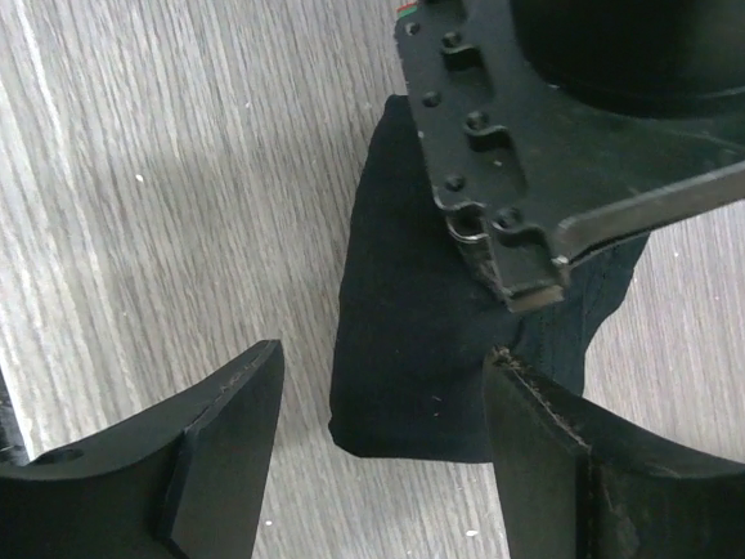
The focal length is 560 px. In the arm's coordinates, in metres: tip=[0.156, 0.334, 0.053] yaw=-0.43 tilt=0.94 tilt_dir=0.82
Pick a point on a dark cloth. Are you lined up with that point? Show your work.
Dark cloth: pixel (425, 320)
Spot straight below the gripper: (359, 349)
Gap right in the picture ≈ 0.018 m
Gap up in the picture ≈ 0.009 m
Picture right, in the arm's axes = (cos(yaw), sin(yaw)) = (cos(-0.43), sin(-0.43)) = (0.909, -0.417)
Picture up, in the arm's axes = (-sin(yaw), cos(yaw)) = (0.417, 0.909)
Move = gap right × picture right + gap up × picture up = 0.018 × (0.909, -0.417) + 0.009 × (0.417, 0.909) = (0.020, 0.001) m
Goal = tip + move = (0.156, 0.334) + (0.020, 0.001) = (0.176, 0.335) m
Distance to move = √(0.020² + 0.001²) = 0.02002 m
Lined up (within 0.02 m)? 0.02002 ≥ 0.02, so no
